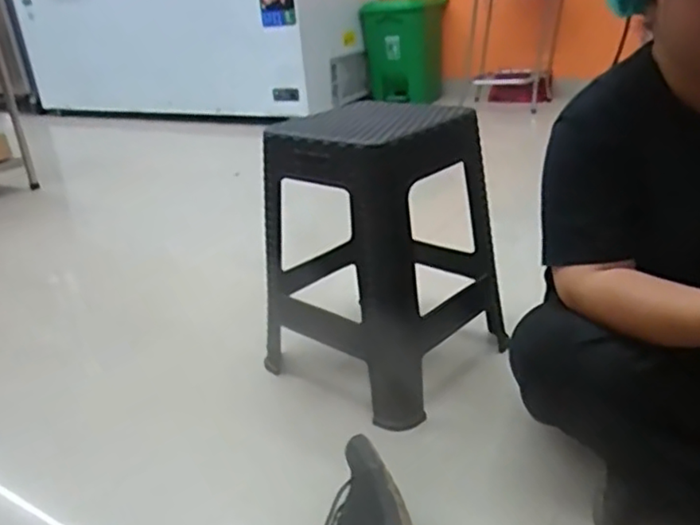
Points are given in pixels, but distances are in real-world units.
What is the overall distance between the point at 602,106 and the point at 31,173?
2.105 meters

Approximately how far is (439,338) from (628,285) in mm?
359

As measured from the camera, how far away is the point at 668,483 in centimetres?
75.9

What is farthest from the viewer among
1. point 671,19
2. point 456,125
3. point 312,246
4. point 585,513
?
point 312,246

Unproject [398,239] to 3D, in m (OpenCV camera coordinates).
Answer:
(0.083, -0.038, 1.068)

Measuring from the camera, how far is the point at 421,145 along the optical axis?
3.136ft

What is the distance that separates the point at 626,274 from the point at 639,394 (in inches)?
5.67

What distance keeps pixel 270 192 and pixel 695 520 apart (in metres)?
0.772

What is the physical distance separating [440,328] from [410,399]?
0.126 m

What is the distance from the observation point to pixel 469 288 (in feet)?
3.585

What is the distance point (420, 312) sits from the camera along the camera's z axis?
103.5cm

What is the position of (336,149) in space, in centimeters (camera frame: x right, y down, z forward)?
(-2.0, -17.0, 94.6)

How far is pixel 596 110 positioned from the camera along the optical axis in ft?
2.825

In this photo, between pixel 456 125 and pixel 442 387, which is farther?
pixel 442 387

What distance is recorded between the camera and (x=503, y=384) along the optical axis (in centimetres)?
113.4

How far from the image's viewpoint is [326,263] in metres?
1.302

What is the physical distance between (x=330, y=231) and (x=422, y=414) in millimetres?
400

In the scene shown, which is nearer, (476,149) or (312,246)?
(476,149)

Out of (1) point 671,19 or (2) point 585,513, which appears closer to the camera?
(1) point 671,19

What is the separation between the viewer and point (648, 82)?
0.840m

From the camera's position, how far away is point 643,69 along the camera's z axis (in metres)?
0.841

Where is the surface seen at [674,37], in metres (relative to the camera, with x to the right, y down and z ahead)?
(0.389, -0.270, 0.756)

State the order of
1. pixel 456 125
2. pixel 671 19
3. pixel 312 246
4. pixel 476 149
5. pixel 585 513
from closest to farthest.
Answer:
1. pixel 671 19
2. pixel 585 513
3. pixel 456 125
4. pixel 476 149
5. pixel 312 246
